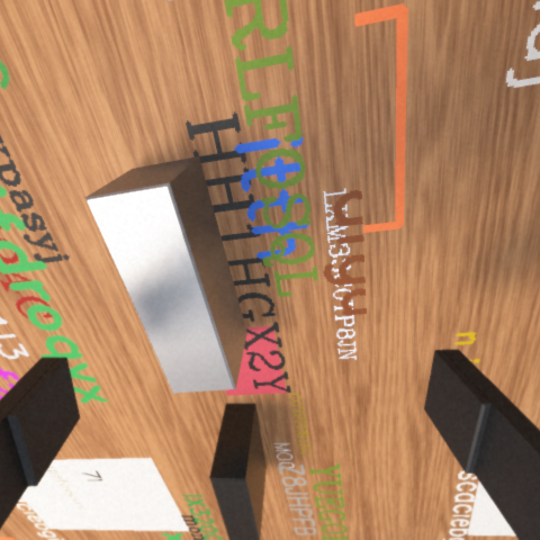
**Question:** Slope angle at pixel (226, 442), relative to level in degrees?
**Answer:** 90

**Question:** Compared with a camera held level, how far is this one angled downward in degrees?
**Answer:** 60

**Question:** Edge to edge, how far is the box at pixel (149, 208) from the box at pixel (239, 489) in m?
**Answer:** 0.05

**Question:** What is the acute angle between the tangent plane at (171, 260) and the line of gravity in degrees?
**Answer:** 90

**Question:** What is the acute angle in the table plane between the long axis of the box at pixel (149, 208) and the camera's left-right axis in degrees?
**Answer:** 80

